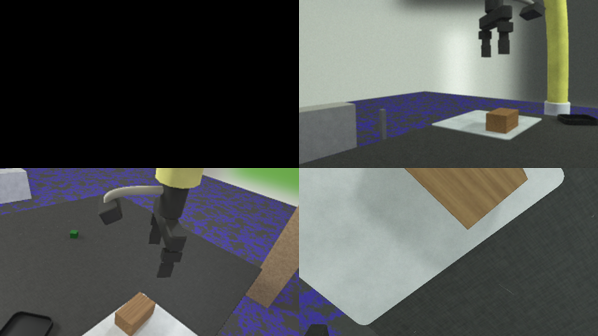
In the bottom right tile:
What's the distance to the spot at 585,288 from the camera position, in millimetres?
344 millimetres
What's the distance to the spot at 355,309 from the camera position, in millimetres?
359 millimetres
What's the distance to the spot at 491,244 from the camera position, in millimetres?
325 millimetres
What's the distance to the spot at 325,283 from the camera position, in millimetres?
346 millimetres
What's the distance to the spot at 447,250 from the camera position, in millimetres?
327 millimetres
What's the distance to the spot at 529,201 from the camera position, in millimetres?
303 millimetres
